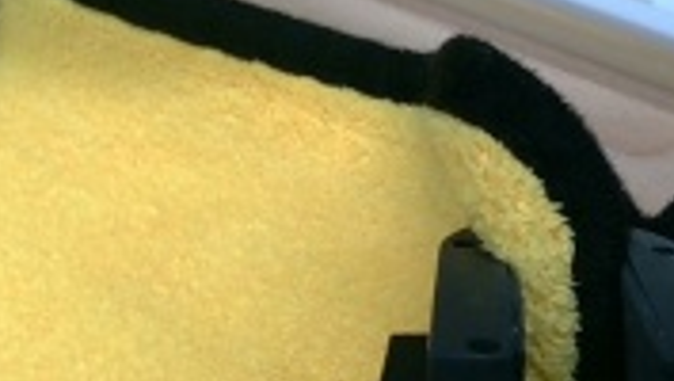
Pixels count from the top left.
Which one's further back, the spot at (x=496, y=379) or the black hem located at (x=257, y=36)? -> The black hem located at (x=257, y=36)
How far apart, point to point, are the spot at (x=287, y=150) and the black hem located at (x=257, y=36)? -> 23 mm
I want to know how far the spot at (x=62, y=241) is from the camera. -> 145 mm
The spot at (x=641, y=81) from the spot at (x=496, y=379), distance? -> 125 mm
